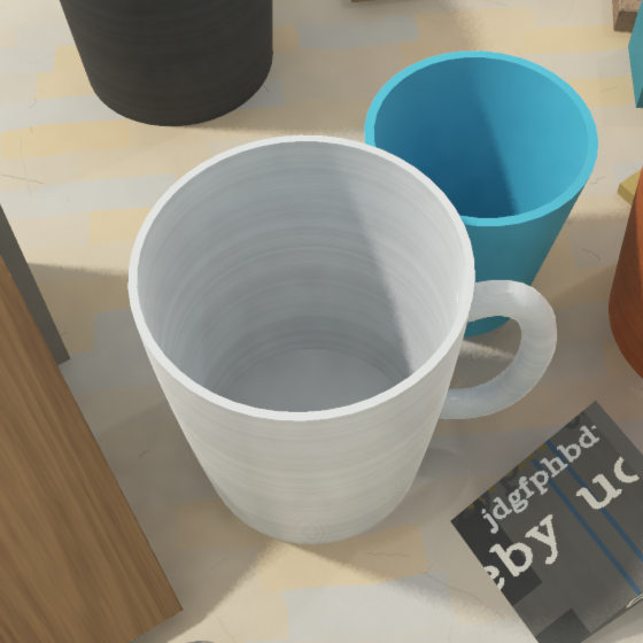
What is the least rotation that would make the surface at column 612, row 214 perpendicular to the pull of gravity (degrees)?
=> 0°
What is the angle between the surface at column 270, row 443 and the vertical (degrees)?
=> 2°
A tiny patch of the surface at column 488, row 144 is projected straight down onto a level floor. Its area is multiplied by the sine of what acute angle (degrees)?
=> 8°
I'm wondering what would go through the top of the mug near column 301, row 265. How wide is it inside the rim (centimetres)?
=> 8 centimetres
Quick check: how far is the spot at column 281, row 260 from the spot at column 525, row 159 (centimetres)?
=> 9 centimetres
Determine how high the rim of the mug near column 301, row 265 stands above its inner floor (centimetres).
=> 10 centimetres
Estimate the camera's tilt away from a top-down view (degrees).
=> 32°
